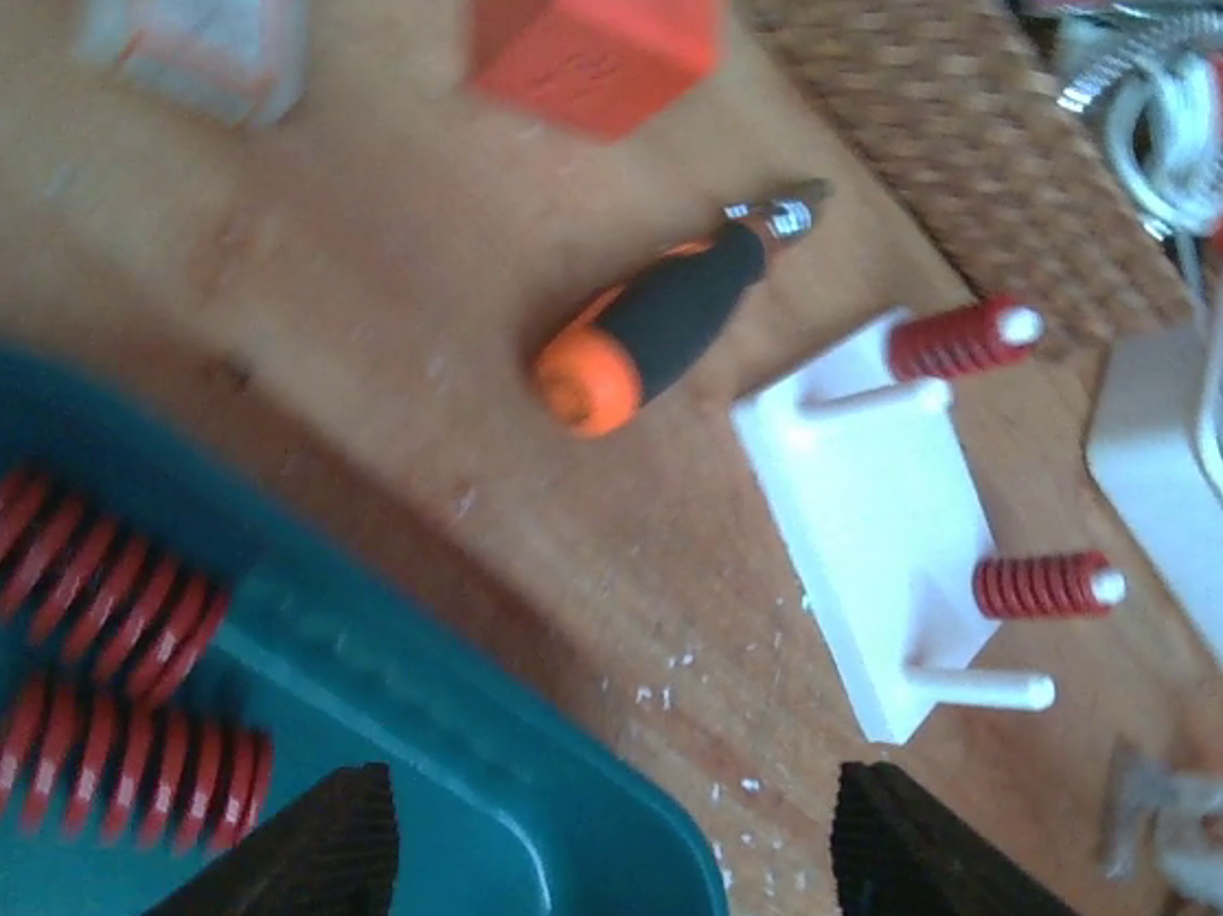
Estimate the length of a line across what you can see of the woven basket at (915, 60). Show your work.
Actual span ≈ 7.8 cm
Edges: (899, 196), (1055, 86)
Span in pixels = √((1055 − 899)² + (196 − 86)²) = 191 px
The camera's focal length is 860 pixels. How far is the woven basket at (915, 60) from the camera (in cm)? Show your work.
Distance from the camera = focal length × actual span ÷ span in pixels = 860 × 7.8 ÷ 191 = 35.1 cm
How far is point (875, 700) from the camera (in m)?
0.35
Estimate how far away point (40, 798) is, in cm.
16.5
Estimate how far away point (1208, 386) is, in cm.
46.7
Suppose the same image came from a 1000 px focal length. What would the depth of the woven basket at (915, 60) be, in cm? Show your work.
Distance from the camera = focal length × actual span ÷ span in pixels = 1000 × 7.8 ÷ 191 = 40.8 cm
